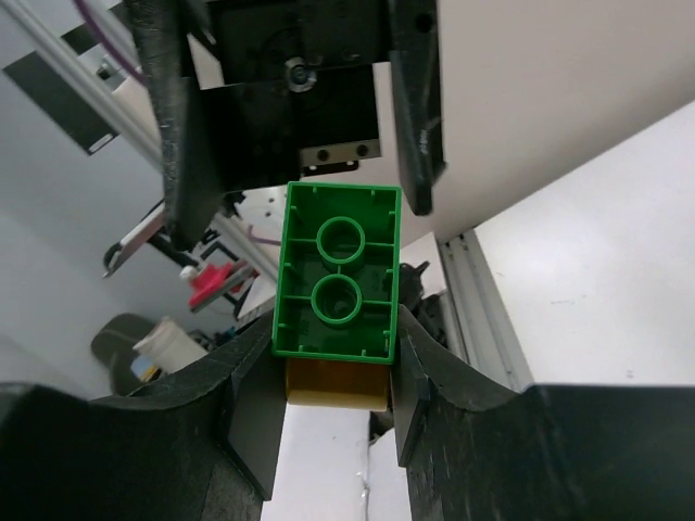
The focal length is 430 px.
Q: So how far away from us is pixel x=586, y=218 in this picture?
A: approx. 23.0 inches
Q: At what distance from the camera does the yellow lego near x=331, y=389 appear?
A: approx. 4.8 inches
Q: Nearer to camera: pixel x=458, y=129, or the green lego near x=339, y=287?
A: the green lego near x=339, y=287
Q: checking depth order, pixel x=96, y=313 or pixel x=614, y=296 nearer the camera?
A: pixel x=614, y=296
